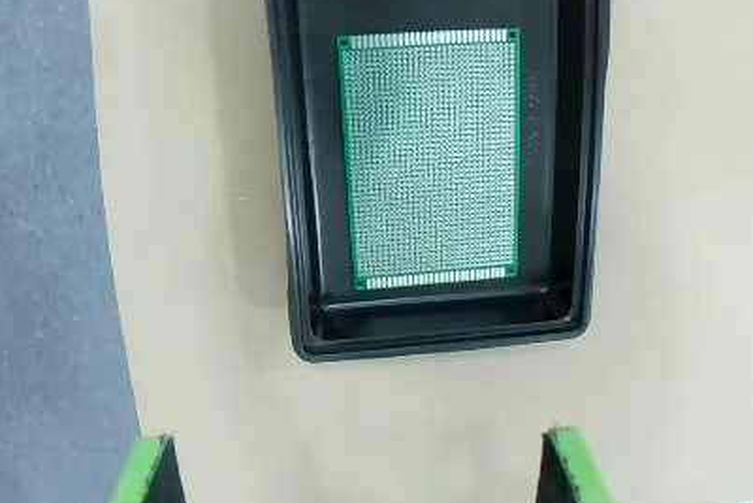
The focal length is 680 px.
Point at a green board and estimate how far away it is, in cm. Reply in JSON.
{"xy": [428, 97], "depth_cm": 29.0}
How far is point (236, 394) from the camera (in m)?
0.345
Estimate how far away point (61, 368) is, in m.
1.328
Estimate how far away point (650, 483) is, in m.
0.392
